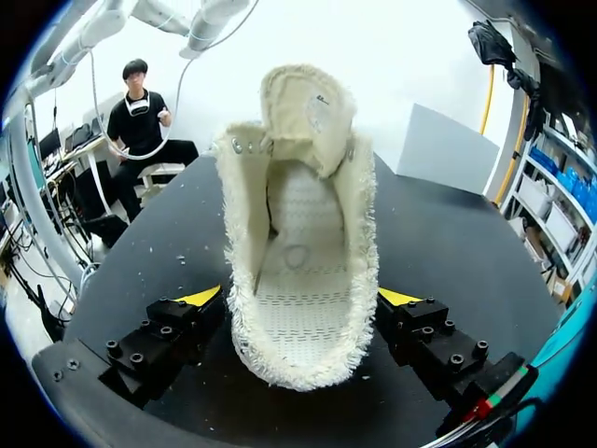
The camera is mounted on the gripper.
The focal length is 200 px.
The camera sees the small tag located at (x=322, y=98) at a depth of 128 millimeters.
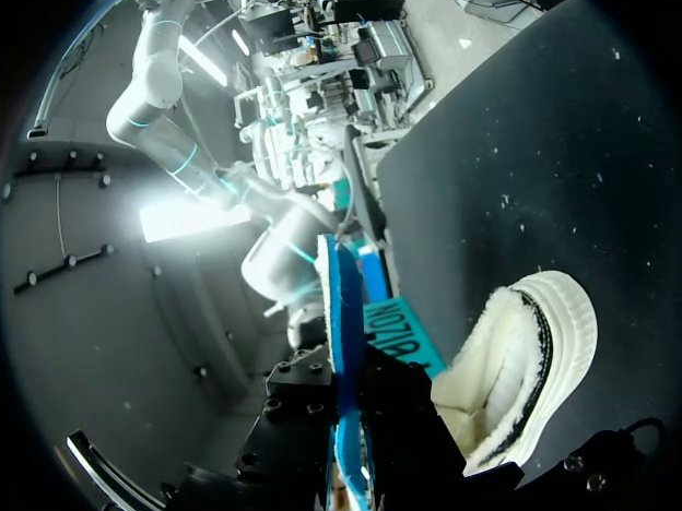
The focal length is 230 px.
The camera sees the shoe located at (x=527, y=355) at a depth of 78 millimeters.
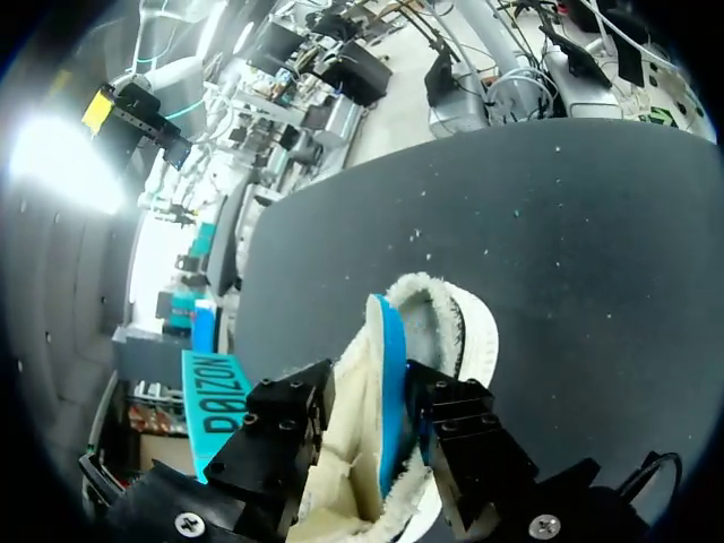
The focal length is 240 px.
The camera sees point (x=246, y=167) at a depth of 3180 millimeters.
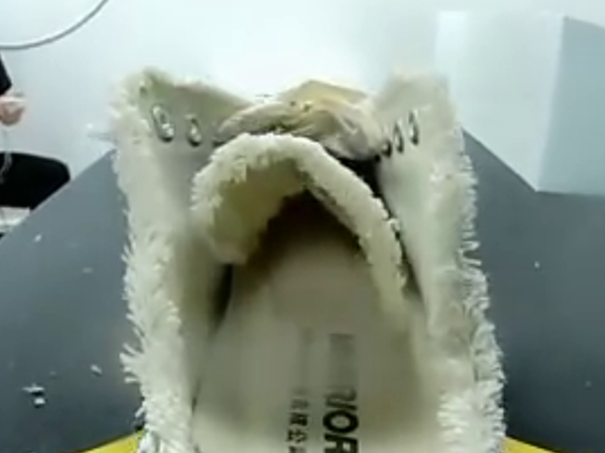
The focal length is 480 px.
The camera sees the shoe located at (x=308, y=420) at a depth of 108 millimeters.
